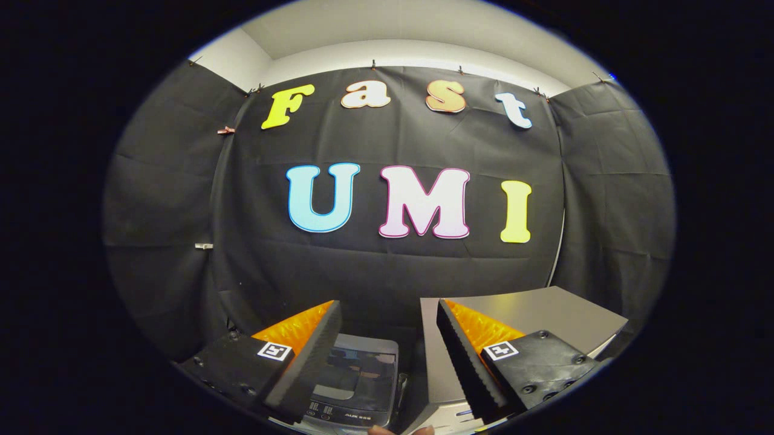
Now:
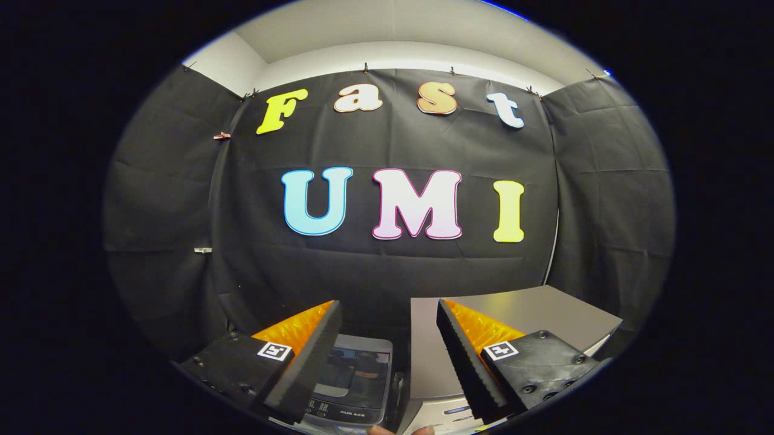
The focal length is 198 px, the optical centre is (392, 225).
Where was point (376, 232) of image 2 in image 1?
[382, 230]
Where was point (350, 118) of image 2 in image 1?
[357, 114]
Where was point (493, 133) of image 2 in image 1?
[502, 133]
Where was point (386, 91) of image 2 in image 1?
[394, 88]
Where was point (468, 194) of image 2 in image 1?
[476, 193]
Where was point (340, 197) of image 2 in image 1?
[347, 194]
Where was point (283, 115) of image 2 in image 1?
[289, 110]
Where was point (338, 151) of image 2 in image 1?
[345, 147]
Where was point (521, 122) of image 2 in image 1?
[529, 122]
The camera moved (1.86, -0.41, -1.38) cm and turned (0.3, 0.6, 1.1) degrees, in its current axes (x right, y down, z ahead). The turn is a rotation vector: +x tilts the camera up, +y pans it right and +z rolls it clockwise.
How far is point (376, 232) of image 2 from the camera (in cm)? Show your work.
In image 1: (382, 230)
Lens distortion: small
Without the rotation = (382, 230) rotated by (-0.3, -0.6, -1.1) degrees = (380, 231)
Parallax in x = 380 − 376 = 4 px, too small to triangulate
Estimated depth ≈ 76.1 cm
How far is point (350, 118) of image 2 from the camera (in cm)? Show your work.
In image 1: (357, 114)
Lens distortion: too large to triangulate
Estimated depth ≈ 78.4 cm
